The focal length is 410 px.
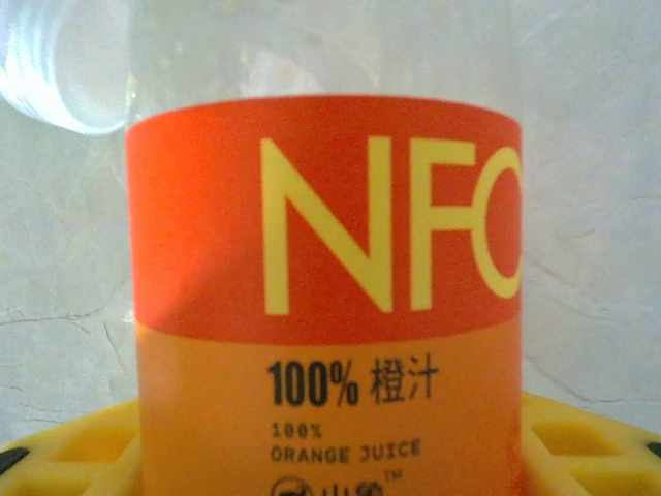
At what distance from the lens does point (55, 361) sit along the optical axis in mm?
144

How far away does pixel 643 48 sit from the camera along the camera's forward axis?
109 millimetres

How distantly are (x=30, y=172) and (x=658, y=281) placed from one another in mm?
201

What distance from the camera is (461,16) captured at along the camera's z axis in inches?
4.65

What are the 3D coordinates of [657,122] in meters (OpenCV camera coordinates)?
(0.090, -0.035, 0.109)

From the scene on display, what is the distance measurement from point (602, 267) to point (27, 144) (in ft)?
0.62

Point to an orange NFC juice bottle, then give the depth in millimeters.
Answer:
[325,310], 47 millimeters

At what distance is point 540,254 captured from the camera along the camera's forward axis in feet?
0.38

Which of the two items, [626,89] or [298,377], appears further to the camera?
[626,89]

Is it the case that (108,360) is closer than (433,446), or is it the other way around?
(433,446)

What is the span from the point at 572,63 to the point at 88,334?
0.573ft

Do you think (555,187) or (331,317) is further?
(555,187)

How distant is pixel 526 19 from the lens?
113 mm

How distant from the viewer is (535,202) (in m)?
0.12

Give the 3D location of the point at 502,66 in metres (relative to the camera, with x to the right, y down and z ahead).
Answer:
(0.051, -0.053, 0.116)

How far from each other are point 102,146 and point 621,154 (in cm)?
15.9

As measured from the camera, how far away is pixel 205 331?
0.05 meters

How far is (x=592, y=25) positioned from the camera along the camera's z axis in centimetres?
11.0
